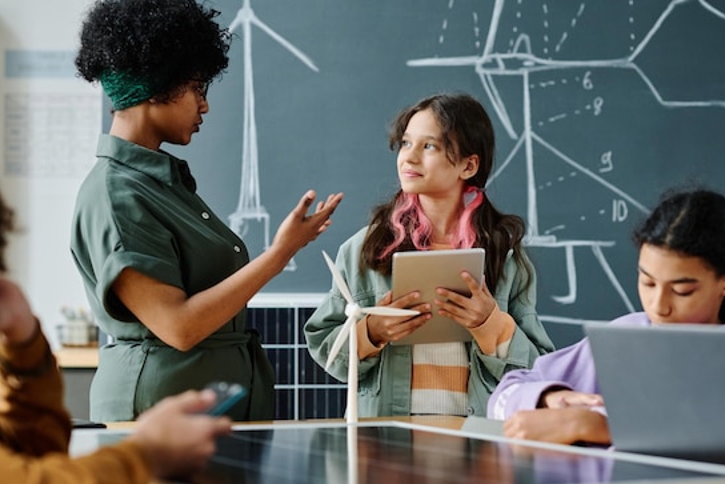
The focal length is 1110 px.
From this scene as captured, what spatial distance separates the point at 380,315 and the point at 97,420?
0.61 metres

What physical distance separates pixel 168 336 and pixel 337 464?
0.79 metres

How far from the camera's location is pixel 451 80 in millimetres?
3750

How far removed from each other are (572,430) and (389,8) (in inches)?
96.9

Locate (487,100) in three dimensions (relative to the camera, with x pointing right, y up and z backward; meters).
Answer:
(0.42, 0.48, -3.74)

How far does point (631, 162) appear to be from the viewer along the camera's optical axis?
12.3 ft

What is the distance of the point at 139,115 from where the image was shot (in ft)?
6.97

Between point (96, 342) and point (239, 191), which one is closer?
point (239, 191)

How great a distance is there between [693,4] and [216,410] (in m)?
3.09

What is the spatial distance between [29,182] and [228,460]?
3696 millimetres

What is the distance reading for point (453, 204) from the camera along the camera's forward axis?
2629 mm

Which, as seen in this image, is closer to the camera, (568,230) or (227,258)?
(227,258)

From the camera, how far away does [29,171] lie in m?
4.67

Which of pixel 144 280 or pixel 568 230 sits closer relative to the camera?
pixel 144 280

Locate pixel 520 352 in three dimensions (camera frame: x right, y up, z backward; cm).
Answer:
(34, -24, -236)

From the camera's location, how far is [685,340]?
127 centimetres

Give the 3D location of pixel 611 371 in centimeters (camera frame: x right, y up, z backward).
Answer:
(31, -16, -137)

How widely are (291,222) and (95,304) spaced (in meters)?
0.41

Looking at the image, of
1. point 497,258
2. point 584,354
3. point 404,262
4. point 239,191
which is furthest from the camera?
point 239,191

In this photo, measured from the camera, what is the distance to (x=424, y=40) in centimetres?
374

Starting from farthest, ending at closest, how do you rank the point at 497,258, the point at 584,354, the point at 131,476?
the point at 497,258 > the point at 584,354 > the point at 131,476

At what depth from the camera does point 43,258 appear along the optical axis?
466 cm

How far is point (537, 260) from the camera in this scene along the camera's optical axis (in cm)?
369
